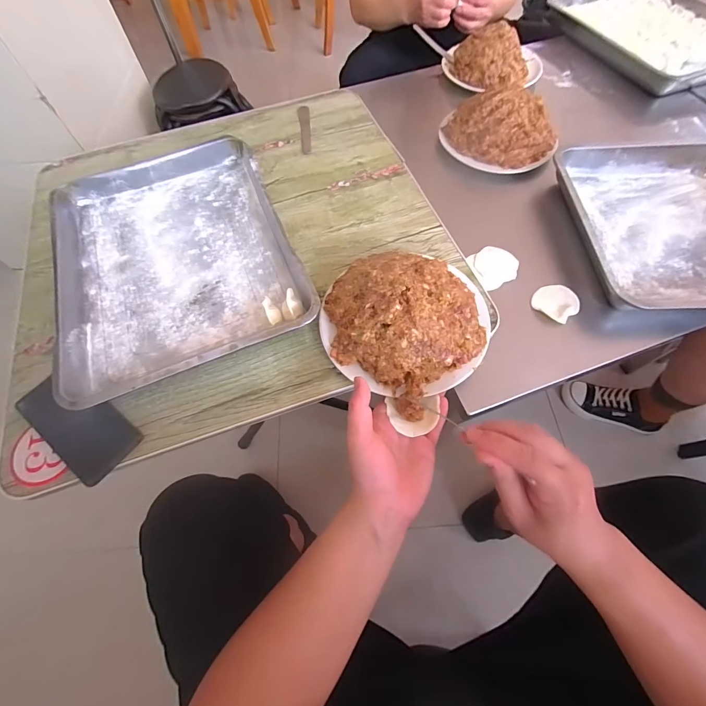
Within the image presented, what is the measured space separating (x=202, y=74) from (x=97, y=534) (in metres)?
1.72

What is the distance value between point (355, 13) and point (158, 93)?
2.510 feet

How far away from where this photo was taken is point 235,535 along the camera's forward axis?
0.54 metres

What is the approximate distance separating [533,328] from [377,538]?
1.520ft

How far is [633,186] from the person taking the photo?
627mm

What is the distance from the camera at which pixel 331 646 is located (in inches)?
12.04

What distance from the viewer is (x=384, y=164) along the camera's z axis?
0.64 meters

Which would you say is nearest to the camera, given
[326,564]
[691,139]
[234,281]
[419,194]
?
[326,564]

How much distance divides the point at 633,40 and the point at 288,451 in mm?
1378

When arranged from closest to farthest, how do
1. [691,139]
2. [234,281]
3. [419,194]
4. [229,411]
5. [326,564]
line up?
[326,564] < [229,411] < [234,281] < [419,194] < [691,139]

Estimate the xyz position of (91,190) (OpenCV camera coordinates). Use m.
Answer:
(-0.456, -0.283, 0.600)

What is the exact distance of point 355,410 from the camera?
34.9 cm

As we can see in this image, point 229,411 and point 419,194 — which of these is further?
point 419,194

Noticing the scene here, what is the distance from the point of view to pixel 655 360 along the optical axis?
1076 millimetres

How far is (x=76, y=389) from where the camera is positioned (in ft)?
1.39

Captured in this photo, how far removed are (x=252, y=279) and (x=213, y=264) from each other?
75 mm

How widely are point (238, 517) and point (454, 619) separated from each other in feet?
1.92

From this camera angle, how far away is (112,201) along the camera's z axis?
60.9 centimetres

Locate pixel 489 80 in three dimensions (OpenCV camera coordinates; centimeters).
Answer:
(29.8, -59.6, 75.2)

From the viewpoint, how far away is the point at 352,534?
32.0 centimetres

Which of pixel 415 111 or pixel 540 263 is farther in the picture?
pixel 415 111

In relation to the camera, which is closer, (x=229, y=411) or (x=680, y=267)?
(x=229, y=411)

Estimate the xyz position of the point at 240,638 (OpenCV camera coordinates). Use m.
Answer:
(-0.104, 0.264, 0.318)
